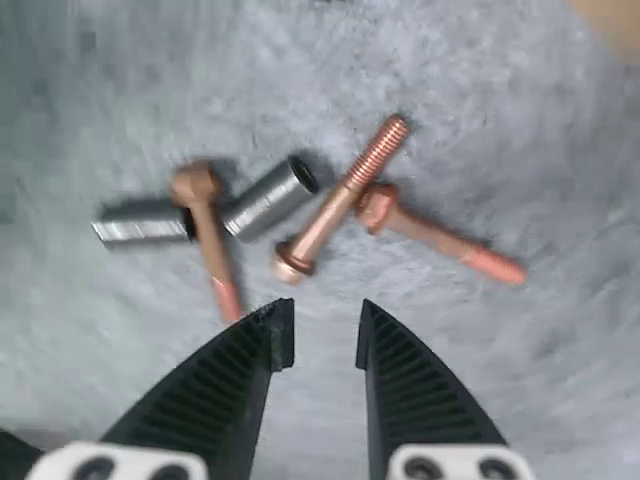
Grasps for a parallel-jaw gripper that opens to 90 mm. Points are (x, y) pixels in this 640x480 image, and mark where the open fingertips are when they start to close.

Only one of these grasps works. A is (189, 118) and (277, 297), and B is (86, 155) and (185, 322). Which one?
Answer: A

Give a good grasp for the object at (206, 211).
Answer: [[292, 308], [315, 100]]

